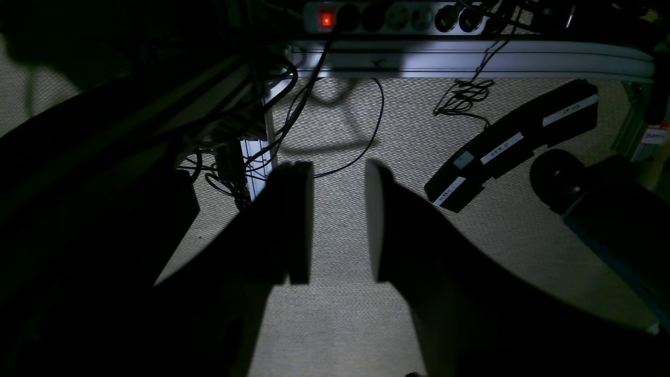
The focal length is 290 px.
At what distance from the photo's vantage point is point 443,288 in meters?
0.065

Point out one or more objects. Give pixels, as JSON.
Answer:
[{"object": "carpet", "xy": [340, 313]}, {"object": "power strip", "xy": [393, 16]}, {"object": "labelled black bar", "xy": [513, 144]}]

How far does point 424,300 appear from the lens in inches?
2.93
